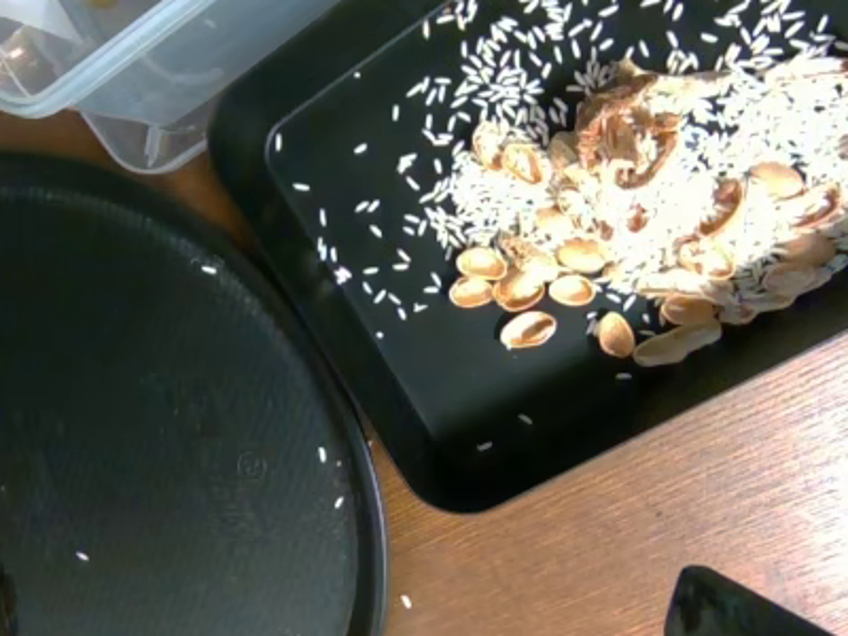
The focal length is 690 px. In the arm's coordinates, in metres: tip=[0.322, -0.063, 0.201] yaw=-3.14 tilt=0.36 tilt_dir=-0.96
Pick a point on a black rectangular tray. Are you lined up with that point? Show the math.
Black rectangular tray: pixel (450, 393)
Spot straight below the gripper: (440, 364)
Error right in the picture ~ 0.005 m
Error up in the picture ~ -0.012 m
Picture right, in the arm's axes = (cos(yaw), sin(yaw)) = (cos(-3.14), sin(-3.14)) = (-1.000, -0.002)
Picture up, in the arm's axes = (-sin(yaw), cos(yaw)) = (0.002, -1.000)
Move = error right * picture right + error up * picture up = 0.005 * (-1.000, -0.002) + (-0.012) * (0.002, -1.000) = (-0.005, 0.012) m
Goal = tip + move = (0.322, -0.063) + (-0.005, 0.012) = (0.317, -0.051) m
Length of the move = sqrt((-0.005)**2 + 0.012**2) = 0.013 m
Lined up (within 0.02 m)? 0.013 < 0.02, so yes
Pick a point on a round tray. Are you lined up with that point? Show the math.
Round tray: pixel (115, 418)
Spot straight below the gripper: (440, 364)
Error right in the picture ~ -0.154 m
Error up in the picture ~ -0.033 m
Picture right, in the arm's axes = (cos(yaw), sin(yaw)) = (cos(-3.14), sin(-3.14)) = (-1.000, -0.002)
Picture up, in the arm's axes = (-sin(yaw), cos(yaw)) = (0.002, -1.000)
Move = error right * picture right + error up * picture up = -0.154 * (-1.000, -0.002) + (-0.033) * (0.002, -1.000) = (0.154, 0.033) m
Goal = tip + move = (0.322, -0.063) + (0.154, 0.033) = (0.476, -0.030) m
Length of the move = sqrt(0.154**2 + 0.033**2) = 0.157 m
Lined up (within 0.02 m)? 0.157 >= 0.02, so no
